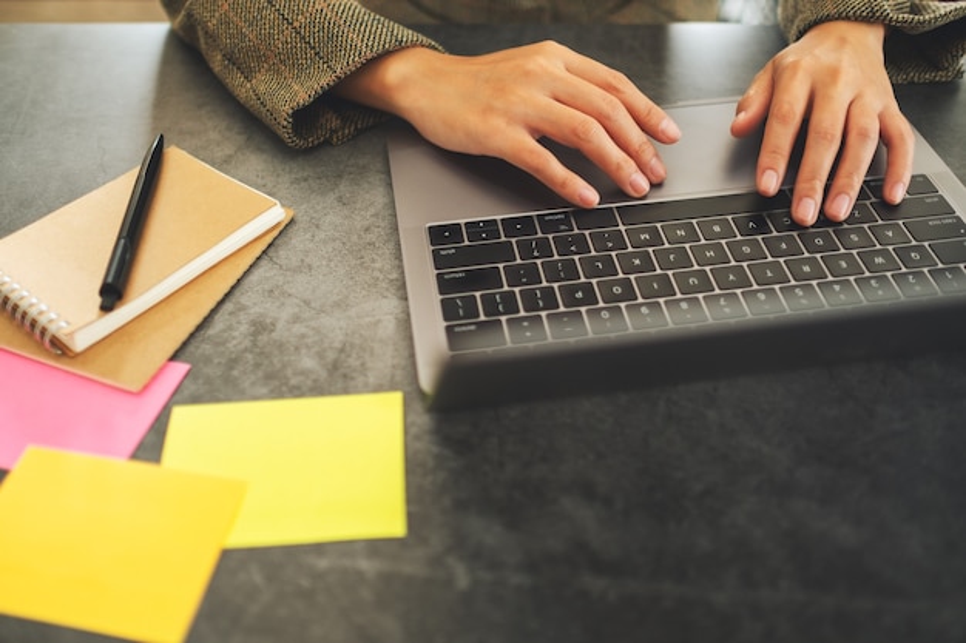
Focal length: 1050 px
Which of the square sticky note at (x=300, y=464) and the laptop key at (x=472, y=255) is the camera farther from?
the laptop key
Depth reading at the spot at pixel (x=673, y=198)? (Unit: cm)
50.3 cm
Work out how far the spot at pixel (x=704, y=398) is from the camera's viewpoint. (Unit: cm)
42.9 cm
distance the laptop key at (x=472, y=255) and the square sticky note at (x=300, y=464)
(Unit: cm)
12.6 cm
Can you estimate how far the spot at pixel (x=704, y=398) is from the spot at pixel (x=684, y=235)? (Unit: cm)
8.9 cm
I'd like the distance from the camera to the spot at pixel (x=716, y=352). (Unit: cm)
41.1 cm
